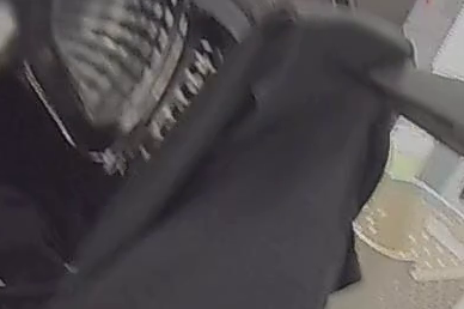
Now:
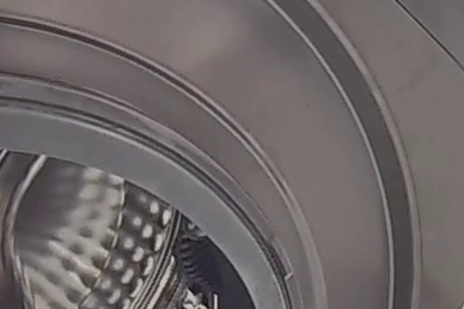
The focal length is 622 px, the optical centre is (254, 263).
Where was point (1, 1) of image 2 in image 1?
out of view
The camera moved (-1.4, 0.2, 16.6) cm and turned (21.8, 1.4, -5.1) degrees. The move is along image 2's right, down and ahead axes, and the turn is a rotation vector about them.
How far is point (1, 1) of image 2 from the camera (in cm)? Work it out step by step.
Same point in image 1: out of view, so can't triangulate
Estimated depth ≈ 17.1 cm
